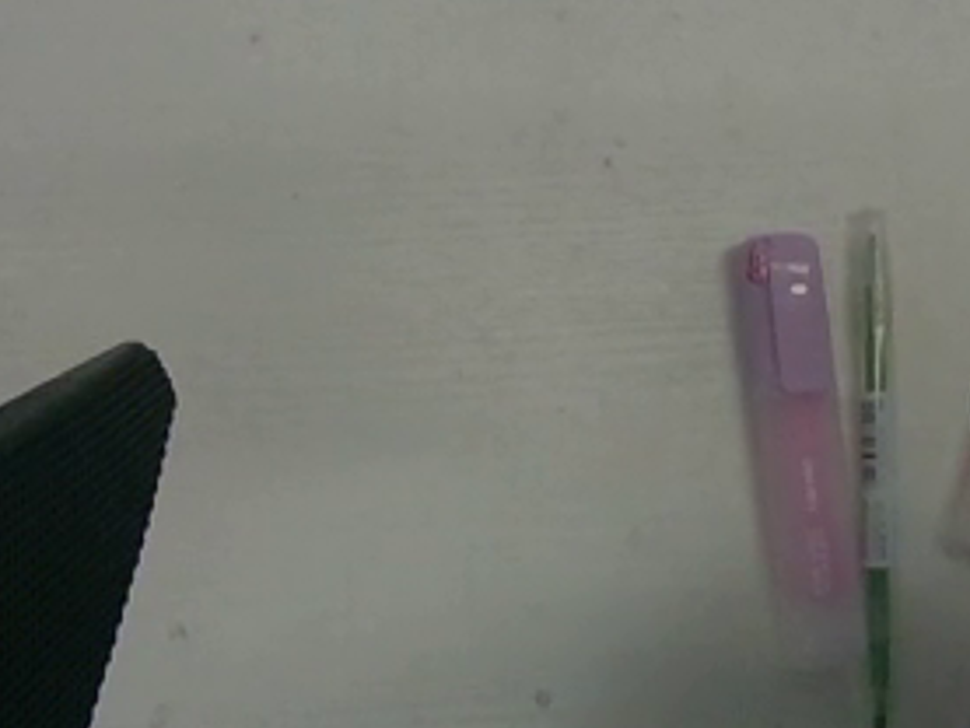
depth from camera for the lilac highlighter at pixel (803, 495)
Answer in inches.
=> 14.4 inches.
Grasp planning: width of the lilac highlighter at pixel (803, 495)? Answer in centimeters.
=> 2.5 centimeters.
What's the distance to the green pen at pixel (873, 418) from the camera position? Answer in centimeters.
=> 38.2 centimeters.
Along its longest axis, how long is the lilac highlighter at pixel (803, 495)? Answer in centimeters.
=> 11.7 centimeters.
